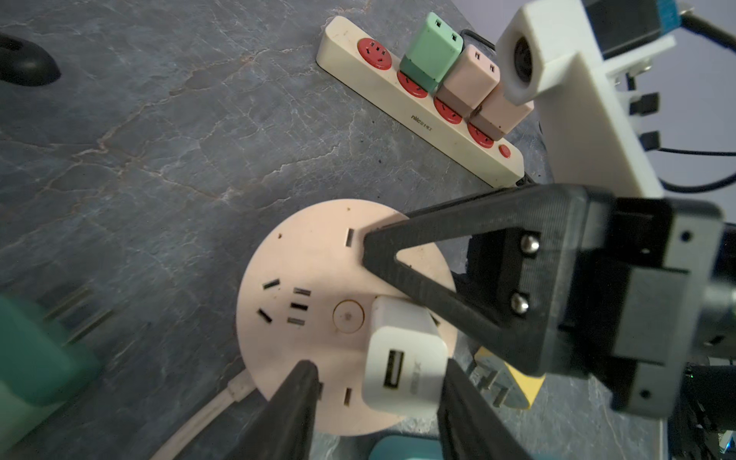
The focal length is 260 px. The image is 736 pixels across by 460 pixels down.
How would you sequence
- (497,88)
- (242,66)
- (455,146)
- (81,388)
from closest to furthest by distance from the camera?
(81,388) < (242,66) < (497,88) < (455,146)

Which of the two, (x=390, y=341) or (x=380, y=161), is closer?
(x=390, y=341)

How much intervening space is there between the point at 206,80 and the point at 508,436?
9.81 inches

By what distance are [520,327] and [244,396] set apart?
0.431 feet

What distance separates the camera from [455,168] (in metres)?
0.285

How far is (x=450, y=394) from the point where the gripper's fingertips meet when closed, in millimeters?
32

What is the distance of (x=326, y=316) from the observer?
0.111 meters

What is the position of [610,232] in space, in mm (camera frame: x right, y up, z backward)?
(77, -2, -83)

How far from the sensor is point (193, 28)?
8.05 inches

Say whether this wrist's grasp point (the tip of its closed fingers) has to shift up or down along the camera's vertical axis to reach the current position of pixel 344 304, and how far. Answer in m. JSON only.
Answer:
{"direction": "up", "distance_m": 0.020}

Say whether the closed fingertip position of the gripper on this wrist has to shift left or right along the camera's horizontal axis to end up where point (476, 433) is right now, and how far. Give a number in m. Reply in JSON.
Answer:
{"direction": "right", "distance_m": 0.023}

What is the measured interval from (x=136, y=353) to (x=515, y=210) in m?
0.171

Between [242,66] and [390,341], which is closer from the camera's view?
[390,341]

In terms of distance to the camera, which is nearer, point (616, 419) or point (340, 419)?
point (340, 419)

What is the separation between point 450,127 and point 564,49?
0.173 meters

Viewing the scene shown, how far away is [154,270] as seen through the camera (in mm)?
134

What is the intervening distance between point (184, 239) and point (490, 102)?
273 millimetres

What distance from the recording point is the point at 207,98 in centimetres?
18.6

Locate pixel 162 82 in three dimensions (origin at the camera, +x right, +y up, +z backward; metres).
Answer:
(-0.143, 0.092, -0.176)

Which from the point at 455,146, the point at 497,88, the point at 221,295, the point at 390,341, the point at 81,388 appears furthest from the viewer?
the point at 455,146

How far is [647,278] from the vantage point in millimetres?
71

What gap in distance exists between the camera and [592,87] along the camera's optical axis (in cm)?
9.4

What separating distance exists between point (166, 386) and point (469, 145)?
290 mm

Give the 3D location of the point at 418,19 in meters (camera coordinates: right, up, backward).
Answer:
(0.072, 0.298, -0.396)

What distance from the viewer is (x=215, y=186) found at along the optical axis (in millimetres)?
165

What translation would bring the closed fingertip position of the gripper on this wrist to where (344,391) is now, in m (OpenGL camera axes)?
(-0.012, -0.017, -0.018)

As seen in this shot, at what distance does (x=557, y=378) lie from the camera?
23.0 cm
